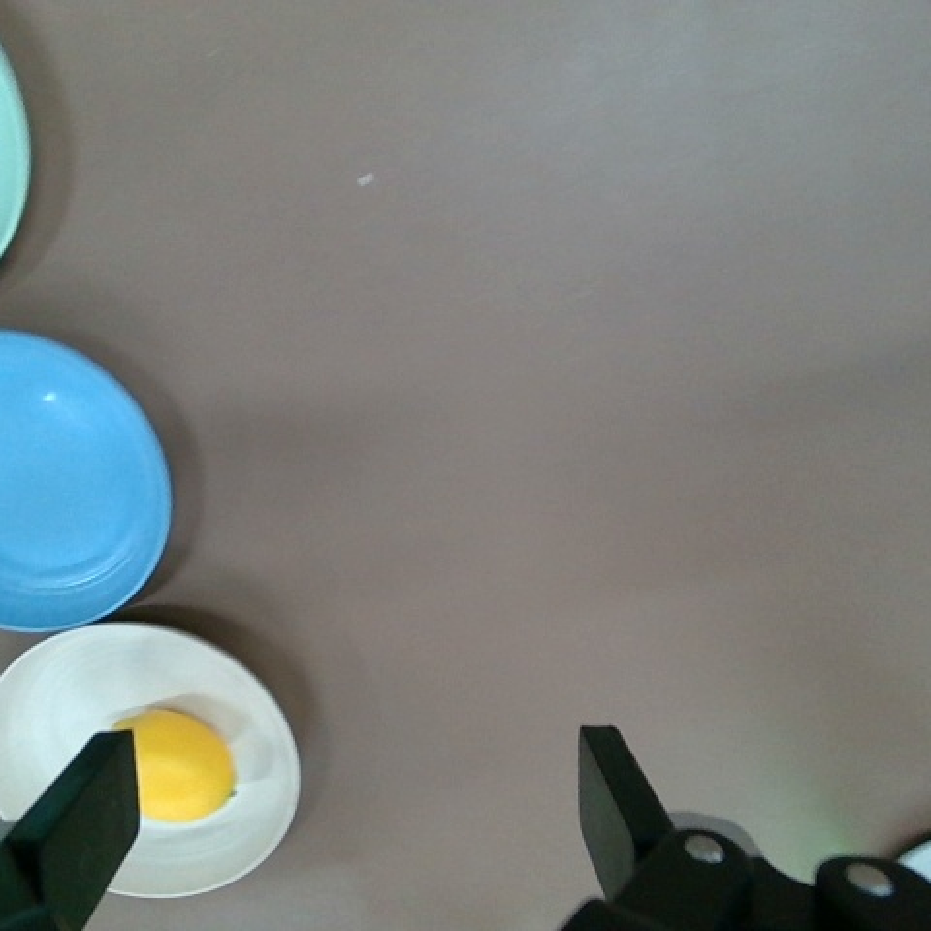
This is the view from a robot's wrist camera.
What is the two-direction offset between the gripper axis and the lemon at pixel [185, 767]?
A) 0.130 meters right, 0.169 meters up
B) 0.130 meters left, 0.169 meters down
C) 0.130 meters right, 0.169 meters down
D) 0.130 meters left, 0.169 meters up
B
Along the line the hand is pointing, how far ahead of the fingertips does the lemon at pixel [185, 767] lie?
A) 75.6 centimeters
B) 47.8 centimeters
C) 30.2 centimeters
C
